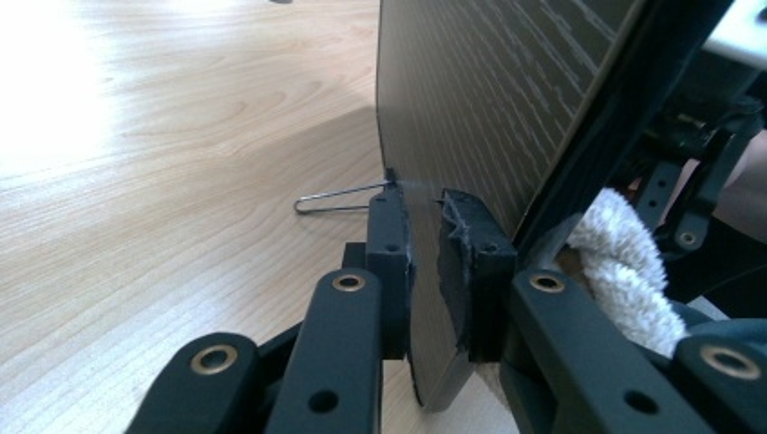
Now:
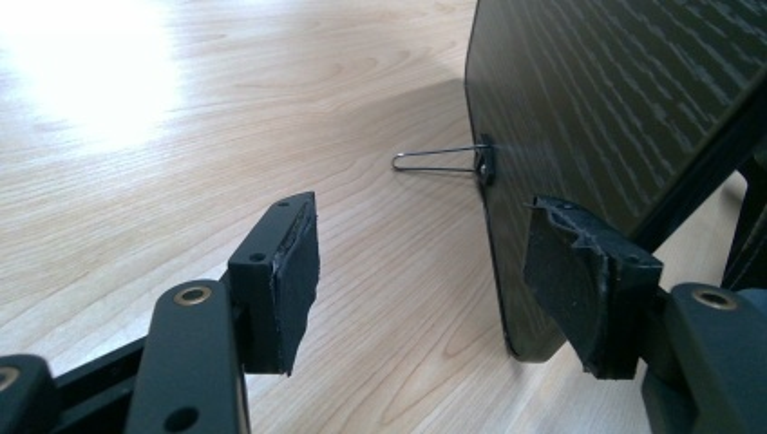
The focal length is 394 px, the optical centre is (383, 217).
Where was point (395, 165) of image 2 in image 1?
[298, 208]
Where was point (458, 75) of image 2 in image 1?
[371, 102]
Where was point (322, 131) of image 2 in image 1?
[220, 178]
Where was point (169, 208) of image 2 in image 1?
[30, 286]
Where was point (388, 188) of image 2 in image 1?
[289, 235]
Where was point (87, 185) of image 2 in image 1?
out of view
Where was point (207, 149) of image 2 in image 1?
[82, 211]
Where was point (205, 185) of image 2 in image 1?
[78, 254]
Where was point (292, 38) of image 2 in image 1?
[191, 77]
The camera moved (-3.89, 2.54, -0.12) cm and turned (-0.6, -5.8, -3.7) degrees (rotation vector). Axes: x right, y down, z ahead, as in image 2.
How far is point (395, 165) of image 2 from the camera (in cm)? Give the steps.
Match in image 1: (298, 208)
Lens distortion: small
Corrected for the turn = (298, 208) rotated by (0.6, 5.8, 3.7) degrees = (340, 200)
Shift in x = 340 - 395 = -55 px
Pixels from centre = 340 - 383 = -43 px
Depth = (focal length * move right - pixels from centre * move ahead) / shift = (394 * (-3.89) - (-43) * (-0.12)) / (-55) = (-1532.66 - 5.16) / (-55) = -1537.82 / (-55) = 28.0 cm
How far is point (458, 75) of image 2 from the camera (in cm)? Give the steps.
Match in image 1: (371, 102)
Lens distortion: small
Corrected for the turn = (371, 102) rotated by (0.6, 5.8, 3.7) degrees = (419, 98)
Shift in x = 419 - 458 = -39 px
Pixels from centre = 419 - 383 = 36 px
Depth = (focal length * move right - pixels from centre * move ahead) / shift = (394 * (-3.89) - 36 * (-0.12)) / (-39) = (-1532.66 - (-4.32)) / (-39) = -1528.34 / (-39) = 39.2 cm
